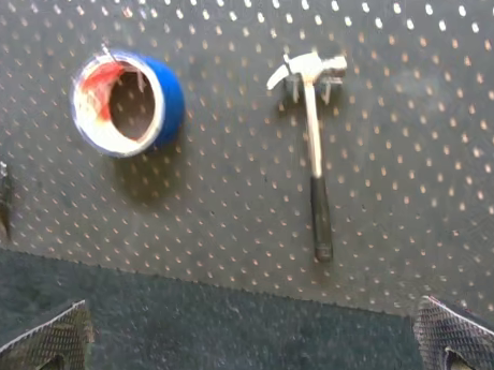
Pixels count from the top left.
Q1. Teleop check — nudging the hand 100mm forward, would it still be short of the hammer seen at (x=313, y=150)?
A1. yep

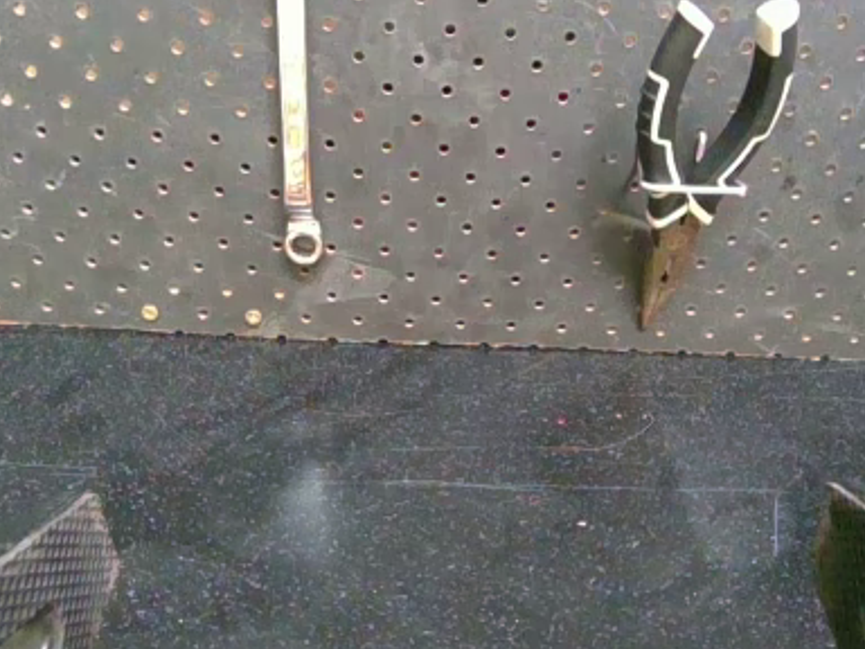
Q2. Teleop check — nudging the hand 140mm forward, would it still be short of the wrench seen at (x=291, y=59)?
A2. yep

